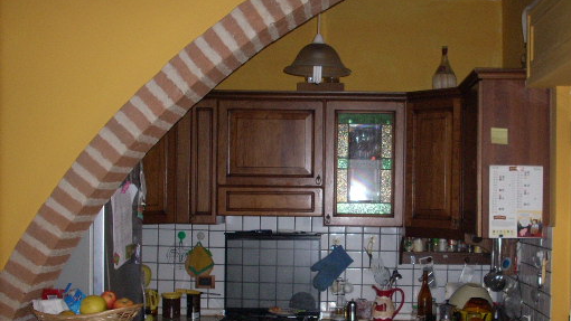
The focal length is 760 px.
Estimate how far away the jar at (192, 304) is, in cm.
452.7
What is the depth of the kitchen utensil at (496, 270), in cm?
415.4
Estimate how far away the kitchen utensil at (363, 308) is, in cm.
448.3
